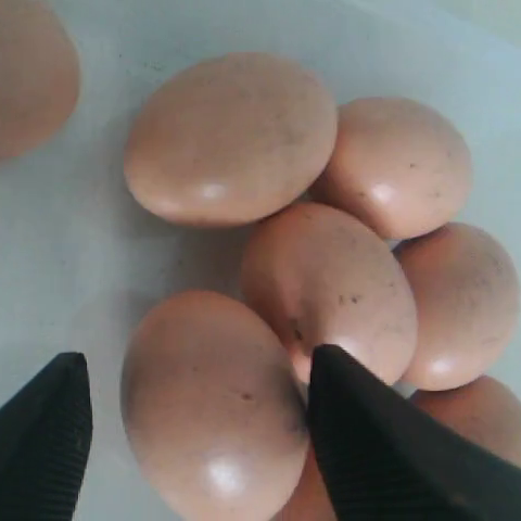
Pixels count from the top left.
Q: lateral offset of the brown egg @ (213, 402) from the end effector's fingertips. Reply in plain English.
The arm's lateral step to align the jaws with the brown egg @ (213, 402) is 3 mm right.

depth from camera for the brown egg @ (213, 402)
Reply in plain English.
The range from the camera to the brown egg @ (213, 402) is 109 mm.

